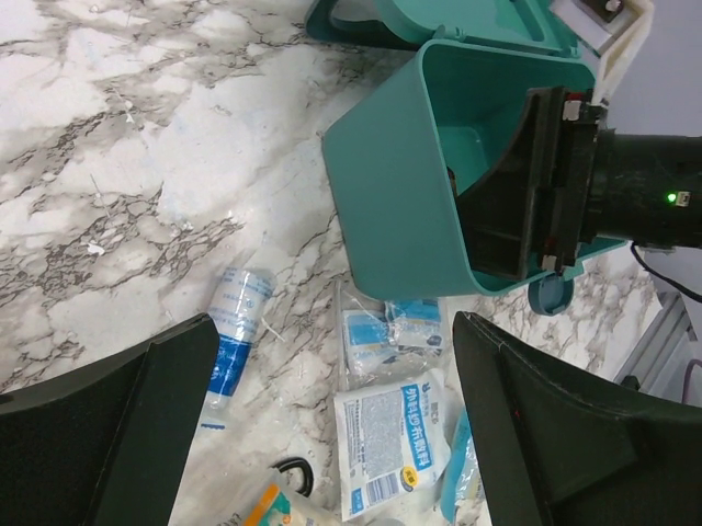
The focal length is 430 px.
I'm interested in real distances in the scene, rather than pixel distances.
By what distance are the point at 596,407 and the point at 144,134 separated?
0.950 feet

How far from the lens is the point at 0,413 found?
0.07m

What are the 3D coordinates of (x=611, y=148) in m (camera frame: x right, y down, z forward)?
(0.130, -0.061, 0.216)

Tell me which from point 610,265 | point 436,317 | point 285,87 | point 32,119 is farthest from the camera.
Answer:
point 610,265

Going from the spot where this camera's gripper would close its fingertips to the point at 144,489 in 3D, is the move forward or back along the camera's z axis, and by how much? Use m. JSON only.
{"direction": "back", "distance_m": 0.052}

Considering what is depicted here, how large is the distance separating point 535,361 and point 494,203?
6.44 inches

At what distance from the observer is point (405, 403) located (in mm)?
337

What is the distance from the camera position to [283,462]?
0.30 meters

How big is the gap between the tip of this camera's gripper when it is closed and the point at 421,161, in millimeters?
134

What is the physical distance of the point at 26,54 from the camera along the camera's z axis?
243 millimetres

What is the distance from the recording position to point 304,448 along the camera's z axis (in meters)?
0.31

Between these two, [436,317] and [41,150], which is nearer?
[41,150]

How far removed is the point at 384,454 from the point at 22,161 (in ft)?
0.98

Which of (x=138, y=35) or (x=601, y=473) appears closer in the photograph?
(x=601, y=473)

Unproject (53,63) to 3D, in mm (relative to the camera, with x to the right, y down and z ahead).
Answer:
(-177, -121, 250)

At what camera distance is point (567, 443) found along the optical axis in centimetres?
7.3

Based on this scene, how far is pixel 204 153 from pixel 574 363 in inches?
18.35

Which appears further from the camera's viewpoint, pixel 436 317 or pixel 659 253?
pixel 659 253

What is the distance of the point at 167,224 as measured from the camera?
27.4cm

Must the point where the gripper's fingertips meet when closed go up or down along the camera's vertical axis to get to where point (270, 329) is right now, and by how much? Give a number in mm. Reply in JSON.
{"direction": "down", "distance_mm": 24}

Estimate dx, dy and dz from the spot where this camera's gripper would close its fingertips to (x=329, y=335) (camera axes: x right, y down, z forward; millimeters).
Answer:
(-12, 33, 181)

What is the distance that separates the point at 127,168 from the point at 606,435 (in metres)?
0.28

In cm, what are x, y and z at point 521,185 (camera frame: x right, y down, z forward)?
(9.0, -4.5, 23.2)

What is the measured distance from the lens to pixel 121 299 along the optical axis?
0.26 metres

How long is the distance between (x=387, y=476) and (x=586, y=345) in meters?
0.34

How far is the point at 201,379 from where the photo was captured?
0.13m

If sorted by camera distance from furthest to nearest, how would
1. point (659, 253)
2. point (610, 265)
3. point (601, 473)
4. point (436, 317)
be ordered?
point (659, 253)
point (610, 265)
point (436, 317)
point (601, 473)
